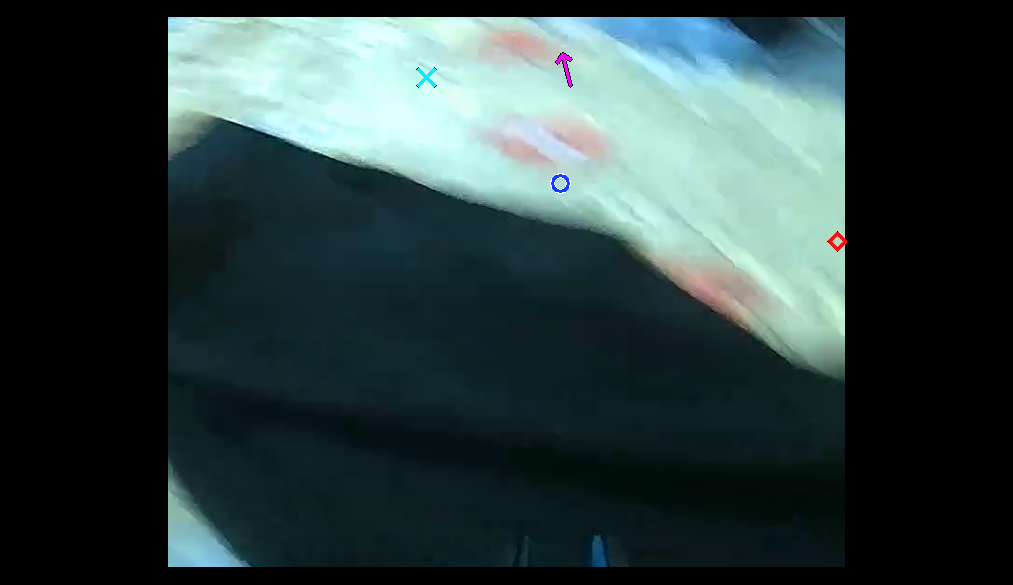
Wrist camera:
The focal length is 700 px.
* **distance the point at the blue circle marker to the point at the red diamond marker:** 17 cm.
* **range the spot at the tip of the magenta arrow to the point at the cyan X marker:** 19 cm.
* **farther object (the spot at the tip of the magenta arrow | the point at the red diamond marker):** The spot at the tip of the magenta arrow.
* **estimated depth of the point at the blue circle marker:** 44 cm.
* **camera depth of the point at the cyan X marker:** 64 cm.
